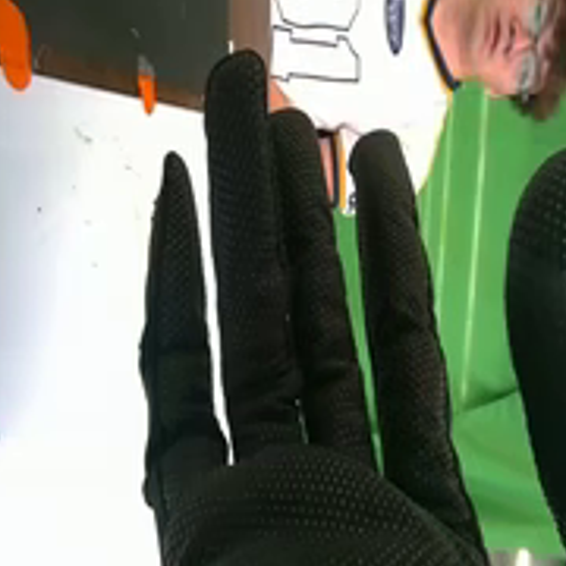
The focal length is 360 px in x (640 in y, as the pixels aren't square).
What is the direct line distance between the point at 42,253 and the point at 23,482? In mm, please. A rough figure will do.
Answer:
Approx. 55 mm.
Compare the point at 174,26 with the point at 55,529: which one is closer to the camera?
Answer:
The point at 55,529.
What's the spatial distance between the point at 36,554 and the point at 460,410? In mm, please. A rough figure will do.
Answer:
Approx. 1225 mm.
